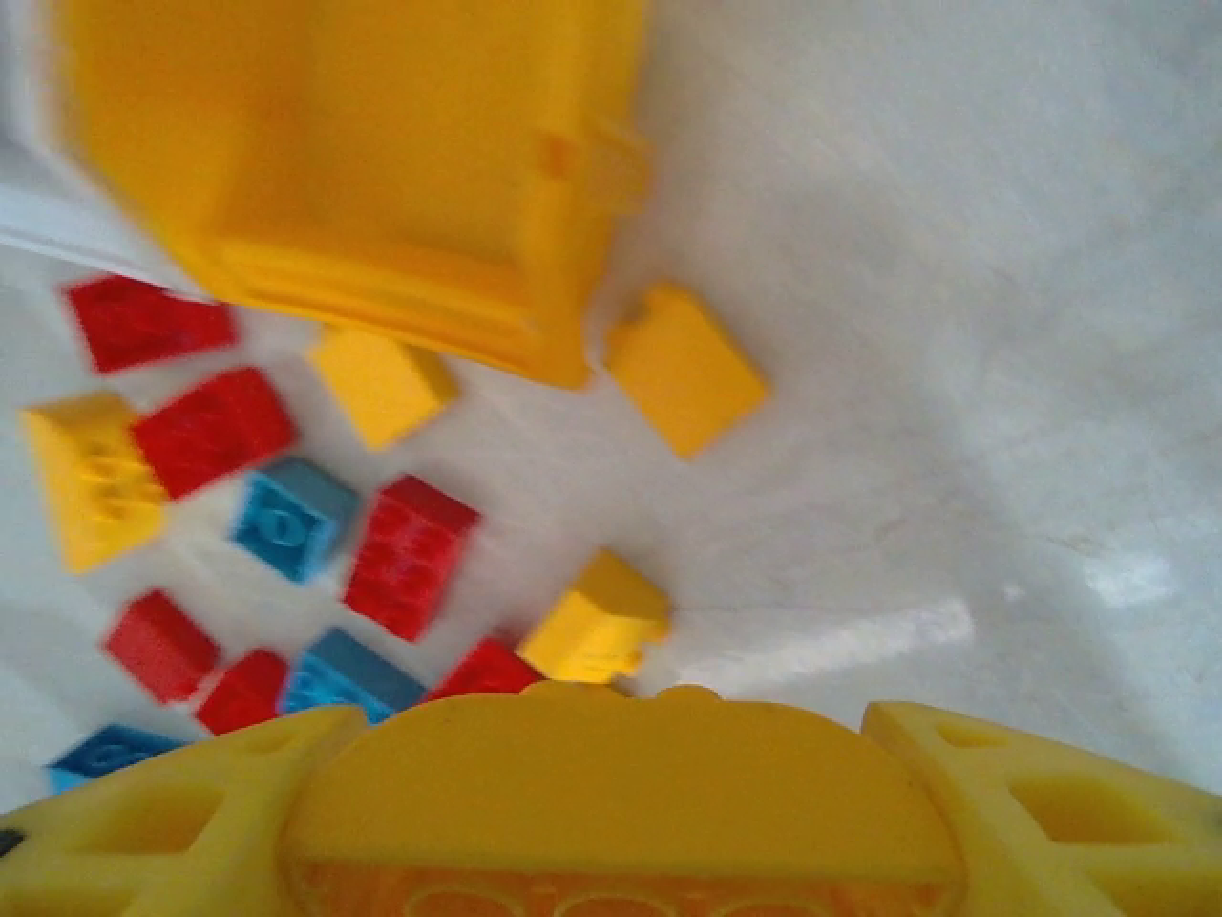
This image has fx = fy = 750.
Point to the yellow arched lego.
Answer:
611,805
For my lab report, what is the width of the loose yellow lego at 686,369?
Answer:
1.6 in.
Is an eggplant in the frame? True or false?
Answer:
False.
